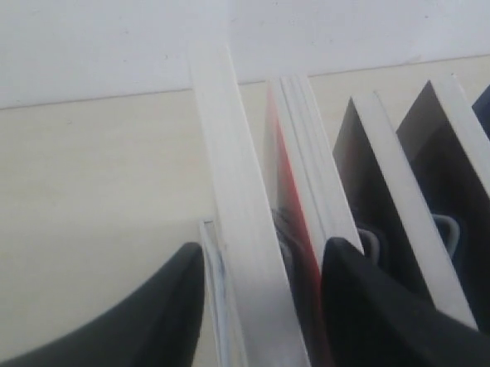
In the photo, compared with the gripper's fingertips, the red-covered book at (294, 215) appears higher.
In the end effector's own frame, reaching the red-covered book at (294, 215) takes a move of 1.0 centimeters to the right, 0.7 centimeters up and 3.5 centimeters forward.
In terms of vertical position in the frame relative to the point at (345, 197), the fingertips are further down.
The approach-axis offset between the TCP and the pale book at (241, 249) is 1.5 centimeters.
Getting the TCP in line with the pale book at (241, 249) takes 0.9 centimeters to the left and 0.4 centimeters up.
